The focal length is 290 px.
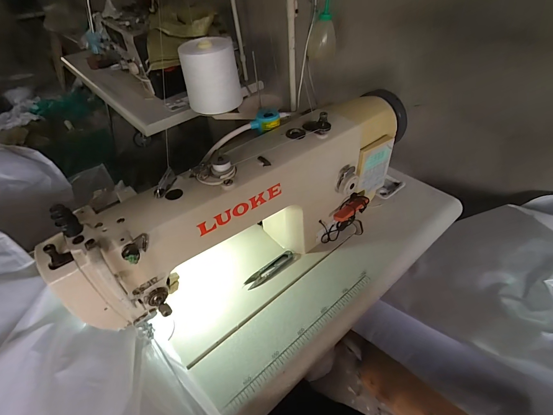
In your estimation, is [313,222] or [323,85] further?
[323,85]

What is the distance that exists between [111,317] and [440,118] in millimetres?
992

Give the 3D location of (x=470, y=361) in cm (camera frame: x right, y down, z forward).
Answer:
(36.6, 29.2, 54.4)

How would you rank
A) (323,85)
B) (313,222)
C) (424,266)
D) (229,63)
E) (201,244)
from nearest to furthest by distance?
(201,244) < (313,222) < (424,266) < (229,63) < (323,85)

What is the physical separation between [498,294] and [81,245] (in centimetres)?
71.3

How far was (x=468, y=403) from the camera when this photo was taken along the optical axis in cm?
61.4

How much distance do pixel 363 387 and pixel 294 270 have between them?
804mm

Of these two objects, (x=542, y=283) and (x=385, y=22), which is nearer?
(x=542, y=283)

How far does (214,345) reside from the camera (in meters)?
0.433

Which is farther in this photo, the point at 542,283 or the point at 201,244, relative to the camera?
the point at 542,283

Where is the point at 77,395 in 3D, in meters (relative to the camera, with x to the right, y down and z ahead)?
(-0.241, 0.228, 0.349)

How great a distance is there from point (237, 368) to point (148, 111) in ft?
3.232

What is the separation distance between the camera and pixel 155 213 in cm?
32.9

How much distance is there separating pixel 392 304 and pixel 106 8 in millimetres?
2567

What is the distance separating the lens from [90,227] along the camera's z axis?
12.40 inches

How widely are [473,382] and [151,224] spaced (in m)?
0.672

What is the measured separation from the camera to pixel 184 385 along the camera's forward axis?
1.274 feet

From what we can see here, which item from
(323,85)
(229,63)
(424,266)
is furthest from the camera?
(323,85)

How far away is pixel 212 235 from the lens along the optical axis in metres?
0.366

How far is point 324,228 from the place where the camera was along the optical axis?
0.545 m

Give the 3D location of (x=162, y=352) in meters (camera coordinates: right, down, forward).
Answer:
(-0.166, 0.213, 0.422)

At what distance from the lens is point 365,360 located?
1034 millimetres

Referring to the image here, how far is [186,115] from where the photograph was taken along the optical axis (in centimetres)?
105.8
